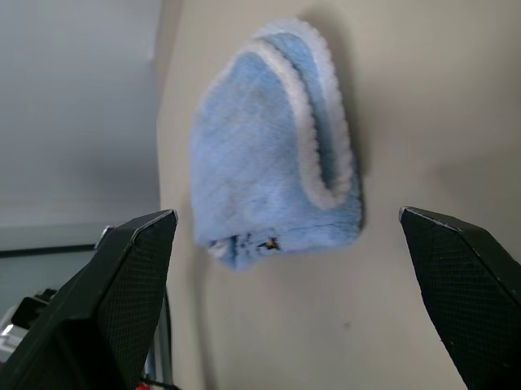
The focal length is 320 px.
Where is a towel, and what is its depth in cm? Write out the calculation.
Position in the image: (275, 180)
Edges: (242, 49), (286, 253)
Span in pixels = sqrt((286 - 242)^2 + (253 - 49)^2) = 209 px
Real span ≈ 11.2 cm
Distance from the camera = focal length * real span / span in pixels = 320 * 11.2 / 209 = 17.1 cm
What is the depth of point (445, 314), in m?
0.077
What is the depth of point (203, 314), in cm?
38.7
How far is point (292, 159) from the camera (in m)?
0.153
